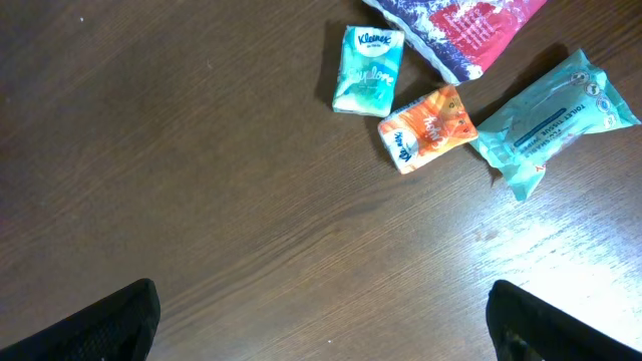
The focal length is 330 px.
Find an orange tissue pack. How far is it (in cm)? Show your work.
Position in the image: (426, 127)
Edges: (387, 149), (465, 109)
Size in pixels = sqrt((465 - 387)**2 + (149 - 109)**2) = 88 px
Actual size ~ 7.4 cm
Distance from the camera = focal length * actual size / size in pixels = 330 * 7.4 / 88 = 27.8 cm
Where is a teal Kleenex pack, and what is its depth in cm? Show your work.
Position in the image: (368, 68)
Edges: (361, 114), (376, 28)
Size in pixels = sqrt((376 - 361)**2 + (114 - 28)**2) = 87 px
Actual size ~ 7.5 cm
Distance from the camera = focal length * actual size / size in pixels = 330 * 7.5 / 87 = 28.4 cm
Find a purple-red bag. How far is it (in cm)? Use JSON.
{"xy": [452, 24], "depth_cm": 25.2}
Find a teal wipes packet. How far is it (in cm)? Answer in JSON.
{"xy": [548, 119], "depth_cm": 27.4}
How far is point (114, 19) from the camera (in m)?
0.324
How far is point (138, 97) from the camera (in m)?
0.332
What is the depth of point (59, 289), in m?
0.364
